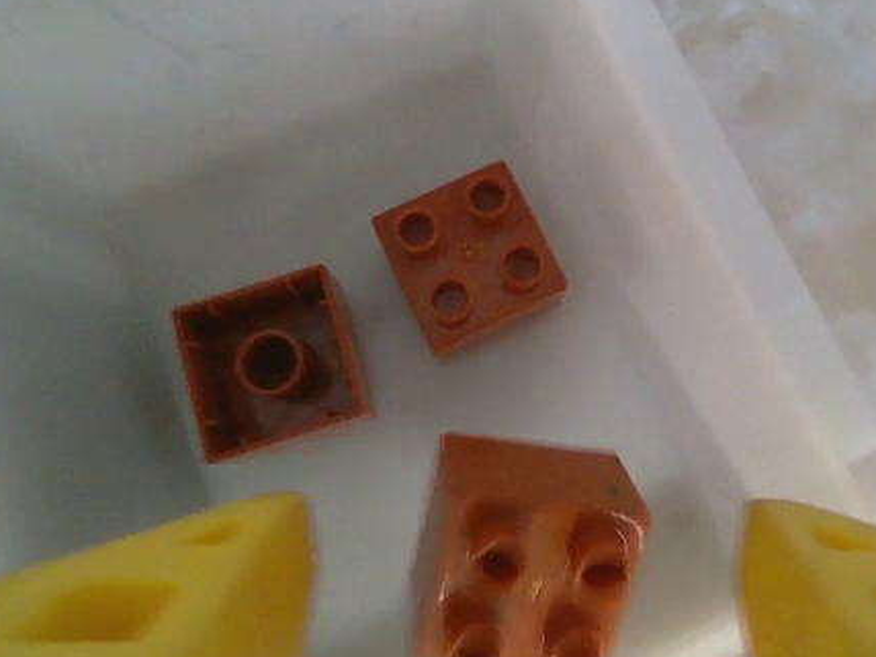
Q1. need to line up on the orange-brown brick located at (529, 582), how much each way
A1. The move is 0.1 cm to the right and 2.9 cm down.

Q2. how far forward must the claw go to be level with the orange-brown brick located at (529, 582)
A2. 1.9 cm or so.

